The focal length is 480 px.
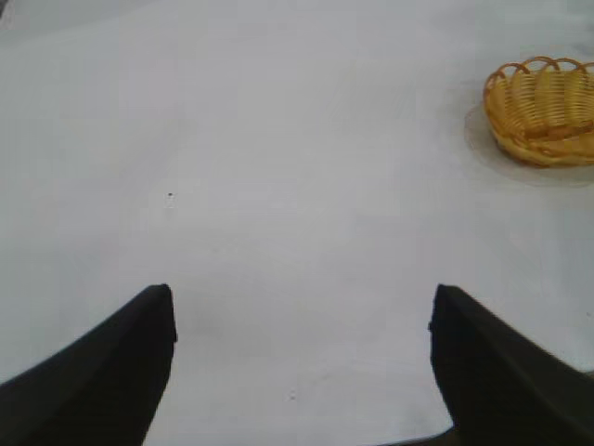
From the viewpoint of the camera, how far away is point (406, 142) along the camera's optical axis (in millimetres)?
447

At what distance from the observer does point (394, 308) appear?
0.35 meters

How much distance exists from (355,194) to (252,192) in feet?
0.29

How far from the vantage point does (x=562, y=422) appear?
67 millimetres

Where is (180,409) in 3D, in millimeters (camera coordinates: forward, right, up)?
(311, -79, -128)

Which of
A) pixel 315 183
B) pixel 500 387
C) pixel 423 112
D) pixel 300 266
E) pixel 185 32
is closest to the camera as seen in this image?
pixel 500 387

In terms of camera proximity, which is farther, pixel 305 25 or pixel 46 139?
pixel 305 25

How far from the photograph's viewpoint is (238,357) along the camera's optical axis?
330 mm

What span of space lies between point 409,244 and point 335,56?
243 millimetres

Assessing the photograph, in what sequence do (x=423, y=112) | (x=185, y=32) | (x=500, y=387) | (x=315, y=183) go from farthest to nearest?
(x=185, y=32)
(x=423, y=112)
(x=315, y=183)
(x=500, y=387)

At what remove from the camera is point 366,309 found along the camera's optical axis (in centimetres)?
35.1

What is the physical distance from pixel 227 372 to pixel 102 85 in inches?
12.82

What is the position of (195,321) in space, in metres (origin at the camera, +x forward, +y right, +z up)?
(0.345, -0.077, -0.080)

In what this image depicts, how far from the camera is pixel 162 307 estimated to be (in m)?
0.11

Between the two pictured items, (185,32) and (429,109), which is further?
(185,32)

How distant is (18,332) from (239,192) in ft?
0.63

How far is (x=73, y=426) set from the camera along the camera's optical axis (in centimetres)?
7.3

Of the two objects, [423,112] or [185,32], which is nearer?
[423,112]

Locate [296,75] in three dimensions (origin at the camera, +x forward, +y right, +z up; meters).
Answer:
(0.501, -0.007, 0.141)

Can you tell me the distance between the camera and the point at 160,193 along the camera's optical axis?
410mm

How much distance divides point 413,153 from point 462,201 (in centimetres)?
6.4

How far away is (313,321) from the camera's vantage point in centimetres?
34.5

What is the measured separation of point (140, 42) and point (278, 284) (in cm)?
33.7
